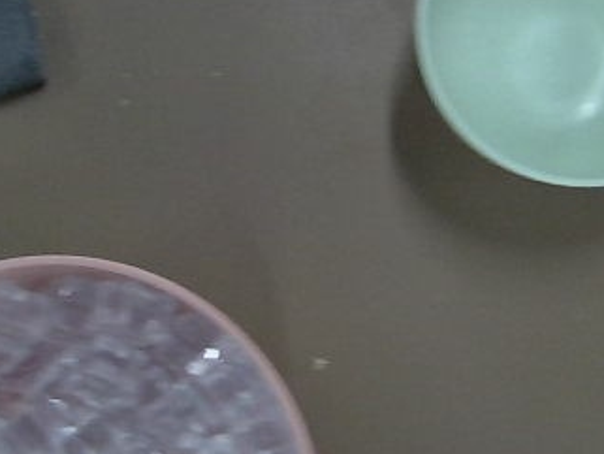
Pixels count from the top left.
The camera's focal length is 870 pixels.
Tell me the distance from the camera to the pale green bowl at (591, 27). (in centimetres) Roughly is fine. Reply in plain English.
Maybe 41 cm.

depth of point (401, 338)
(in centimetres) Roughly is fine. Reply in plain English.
Point (401, 338) sits about 41 cm away.

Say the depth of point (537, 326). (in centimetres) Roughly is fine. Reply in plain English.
Estimated at 41 cm.

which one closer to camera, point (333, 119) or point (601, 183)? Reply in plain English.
Going with point (601, 183).

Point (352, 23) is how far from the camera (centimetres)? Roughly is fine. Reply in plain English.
Estimated at 42 cm.

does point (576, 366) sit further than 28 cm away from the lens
Yep.

